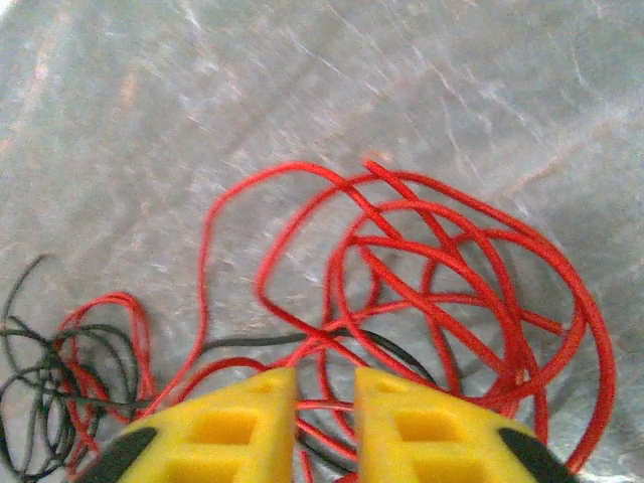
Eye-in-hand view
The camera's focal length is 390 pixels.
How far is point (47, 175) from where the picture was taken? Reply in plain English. I'd say 11.0 in.
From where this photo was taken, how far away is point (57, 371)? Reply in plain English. That's 9.6 in.
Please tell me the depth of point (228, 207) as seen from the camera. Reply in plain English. It's about 7.5 in away.
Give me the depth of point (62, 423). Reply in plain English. Roughly 9.6 in from the viewpoint.
